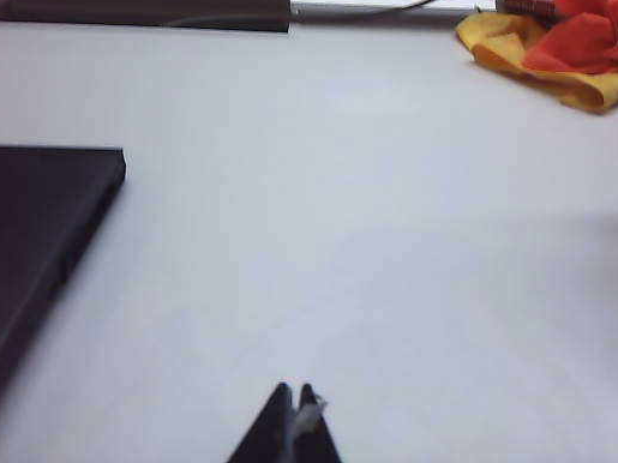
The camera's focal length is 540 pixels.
> How far apart are the jaw tips and the laptop at column 17, row 235?
1. 26 cm
2. 51 cm
1
